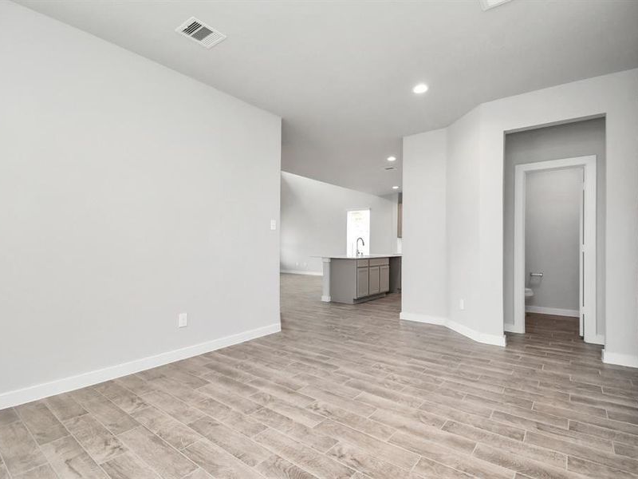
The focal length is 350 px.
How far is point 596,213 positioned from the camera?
4.06m

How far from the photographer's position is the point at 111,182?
288 cm

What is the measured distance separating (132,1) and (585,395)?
437 cm

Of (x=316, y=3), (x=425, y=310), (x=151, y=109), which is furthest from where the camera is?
(x=425, y=310)

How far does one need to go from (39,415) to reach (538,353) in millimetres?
4413

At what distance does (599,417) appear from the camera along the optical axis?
7.65 ft

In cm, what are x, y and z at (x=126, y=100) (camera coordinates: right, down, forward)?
(-168, -121, 299)

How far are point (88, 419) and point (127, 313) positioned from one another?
96 cm

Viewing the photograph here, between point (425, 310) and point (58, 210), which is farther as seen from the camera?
point (425, 310)

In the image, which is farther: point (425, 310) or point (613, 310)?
point (425, 310)

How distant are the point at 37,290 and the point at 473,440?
3.06 meters

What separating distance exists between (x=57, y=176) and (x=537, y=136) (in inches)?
203

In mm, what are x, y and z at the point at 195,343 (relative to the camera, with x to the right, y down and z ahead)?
(-1256, 1058, 3504)

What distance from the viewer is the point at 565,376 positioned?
3.07 m

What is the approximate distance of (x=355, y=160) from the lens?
6827mm

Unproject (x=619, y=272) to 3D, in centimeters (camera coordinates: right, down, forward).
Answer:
(290, 32, 344)

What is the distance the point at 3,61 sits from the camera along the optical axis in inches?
92.0

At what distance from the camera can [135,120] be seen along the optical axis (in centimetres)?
305

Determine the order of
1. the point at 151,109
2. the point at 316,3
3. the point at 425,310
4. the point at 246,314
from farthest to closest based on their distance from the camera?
the point at 425,310 > the point at 246,314 > the point at 151,109 > the point at 316,3

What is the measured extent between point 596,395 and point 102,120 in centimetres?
444

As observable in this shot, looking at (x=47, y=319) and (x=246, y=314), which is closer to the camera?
(x=47, y=319)

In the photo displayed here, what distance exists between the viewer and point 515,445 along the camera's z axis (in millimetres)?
1976

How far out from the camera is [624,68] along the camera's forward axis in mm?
3387
